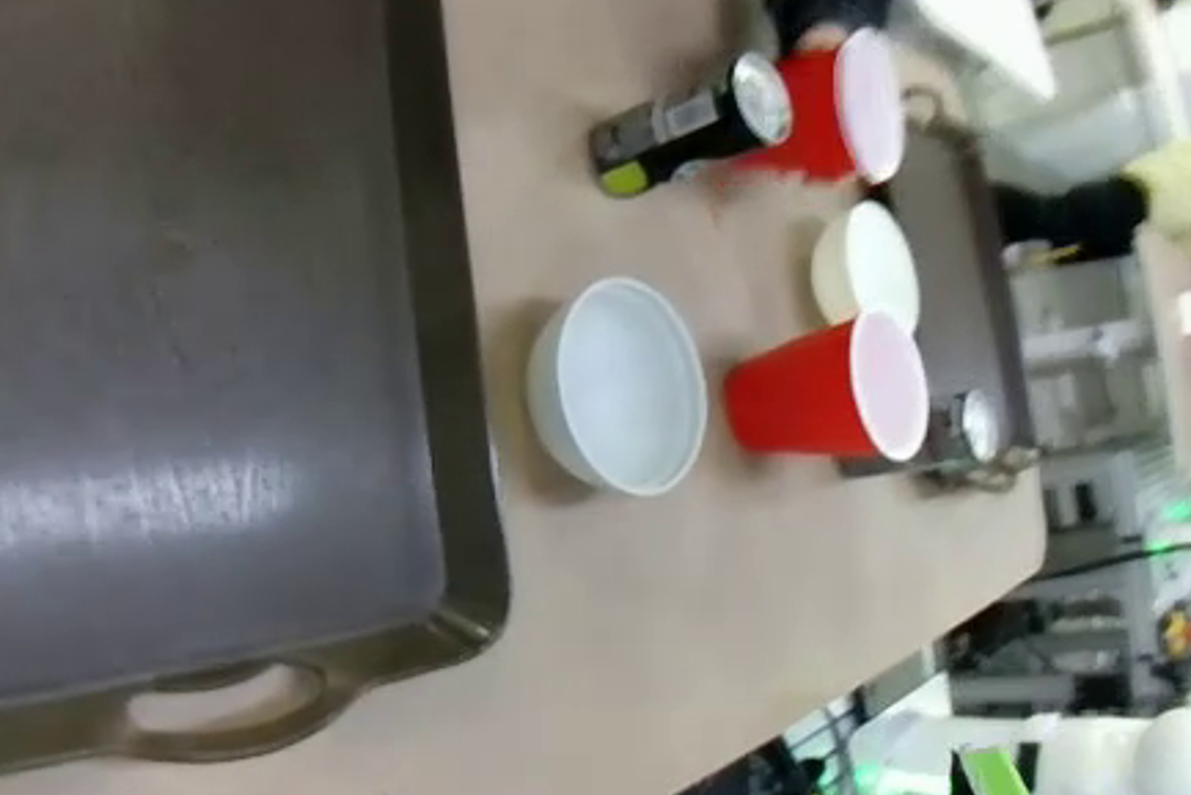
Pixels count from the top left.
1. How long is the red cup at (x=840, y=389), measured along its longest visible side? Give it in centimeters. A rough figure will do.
14 cm
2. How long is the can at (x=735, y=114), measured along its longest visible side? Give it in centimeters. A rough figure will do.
13 cm
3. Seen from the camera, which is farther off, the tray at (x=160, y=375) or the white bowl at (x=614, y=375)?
the white bowl
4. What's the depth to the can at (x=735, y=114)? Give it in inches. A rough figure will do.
22 in
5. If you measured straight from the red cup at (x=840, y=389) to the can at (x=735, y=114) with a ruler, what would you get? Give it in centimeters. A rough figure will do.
18 cm
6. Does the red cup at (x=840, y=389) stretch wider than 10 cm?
no
